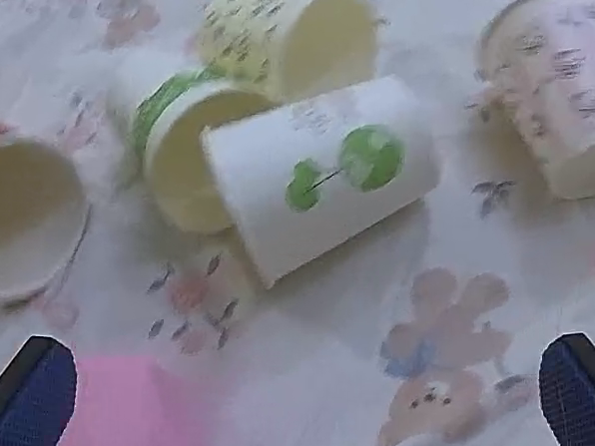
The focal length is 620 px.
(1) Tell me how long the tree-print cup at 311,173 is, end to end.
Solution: About 8.2 centimetres.
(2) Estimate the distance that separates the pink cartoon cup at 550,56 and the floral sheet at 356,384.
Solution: ~15.0 centimetres
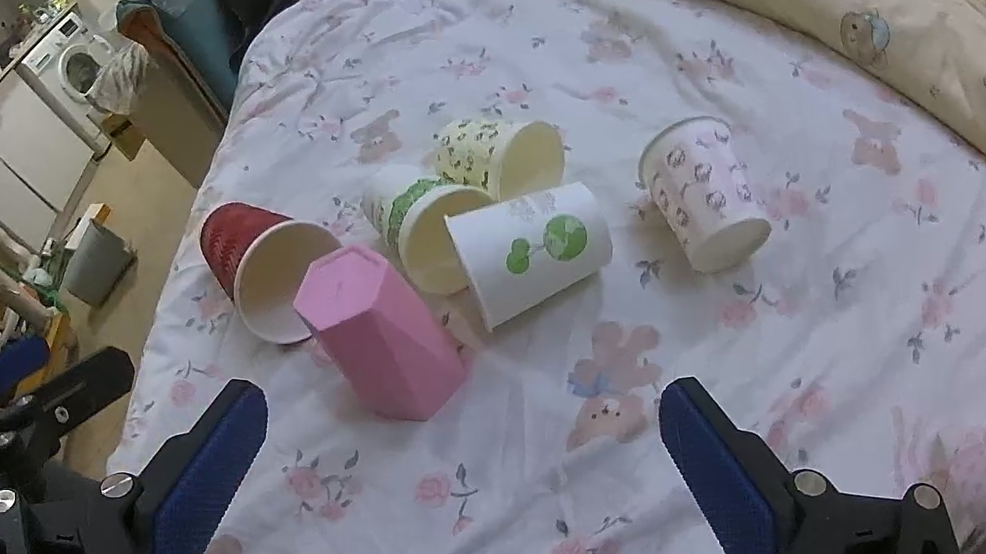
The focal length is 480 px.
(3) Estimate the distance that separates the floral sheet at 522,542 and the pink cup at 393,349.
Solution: ~11.6 centimetres
